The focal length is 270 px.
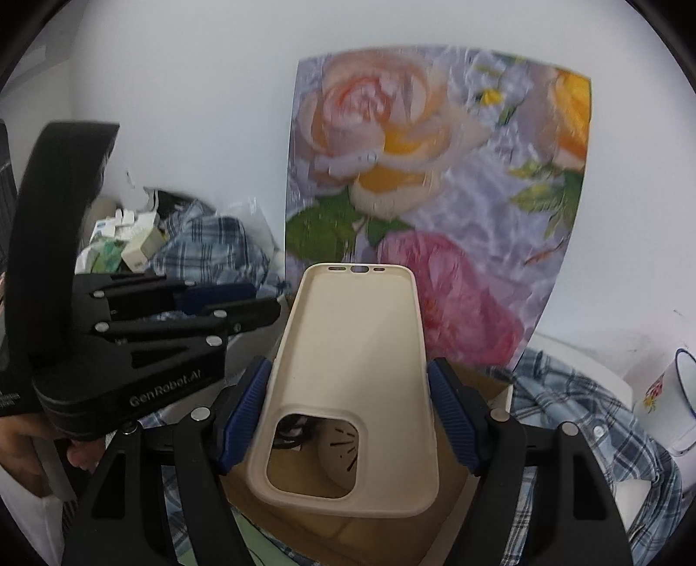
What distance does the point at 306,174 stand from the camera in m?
0.272

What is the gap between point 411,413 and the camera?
0.102 metres

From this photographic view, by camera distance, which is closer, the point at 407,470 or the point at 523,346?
the point at 407,470

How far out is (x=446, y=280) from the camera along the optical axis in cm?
23.0

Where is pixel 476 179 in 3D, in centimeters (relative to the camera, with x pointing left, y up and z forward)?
(-10.3, 8.9, 18.4)

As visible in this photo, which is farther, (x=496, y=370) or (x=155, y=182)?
(x=155, y=182)

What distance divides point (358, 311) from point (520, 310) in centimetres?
15.3

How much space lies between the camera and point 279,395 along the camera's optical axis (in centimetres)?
10.6

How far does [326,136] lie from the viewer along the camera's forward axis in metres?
0.240

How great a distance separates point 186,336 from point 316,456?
0.147 meters

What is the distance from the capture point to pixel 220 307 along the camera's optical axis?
0.433 feet

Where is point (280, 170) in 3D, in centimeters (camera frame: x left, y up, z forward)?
(9.4, 16.7, 33.8)

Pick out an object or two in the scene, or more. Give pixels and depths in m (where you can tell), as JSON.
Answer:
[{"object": "cream phone case", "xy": [348, 374], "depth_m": 0.117}, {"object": "black hair tie", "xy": [289, 428]}]

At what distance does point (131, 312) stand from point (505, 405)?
0.874ft

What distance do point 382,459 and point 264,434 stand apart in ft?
0.153

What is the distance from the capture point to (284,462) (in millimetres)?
181

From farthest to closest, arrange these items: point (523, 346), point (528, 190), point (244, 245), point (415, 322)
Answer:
point (244, 245) → point (523, 346) → point (528, 190) → point (415, 322)

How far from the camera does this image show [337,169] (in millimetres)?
249
